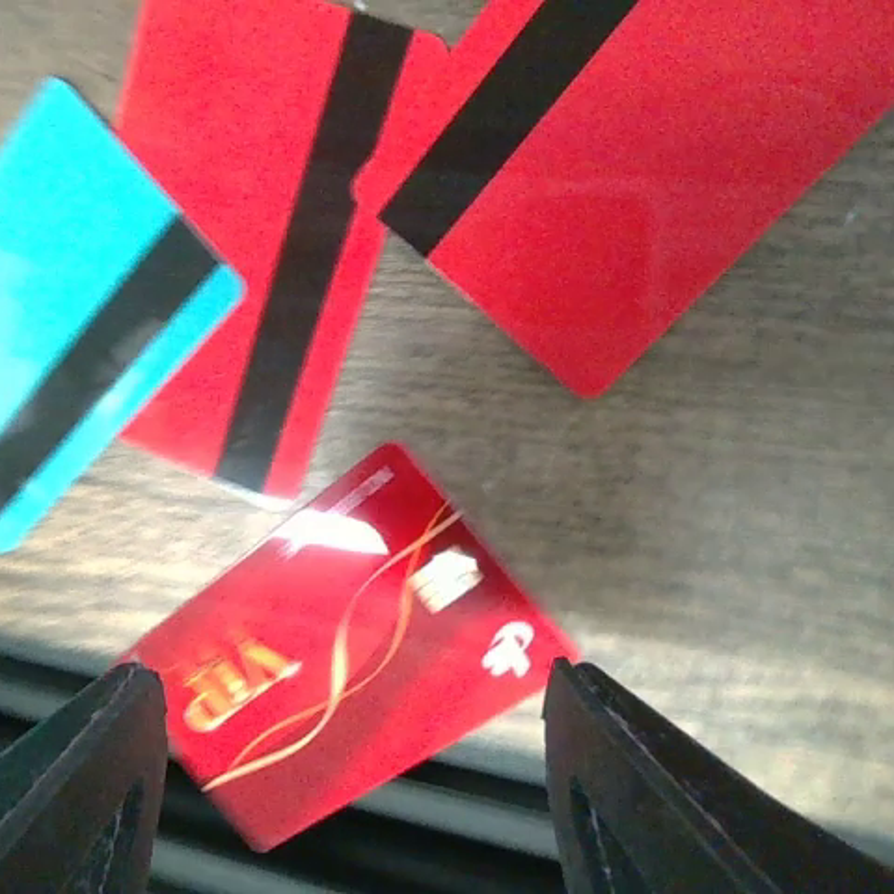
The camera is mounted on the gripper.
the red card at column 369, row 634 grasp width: 53 millimetres
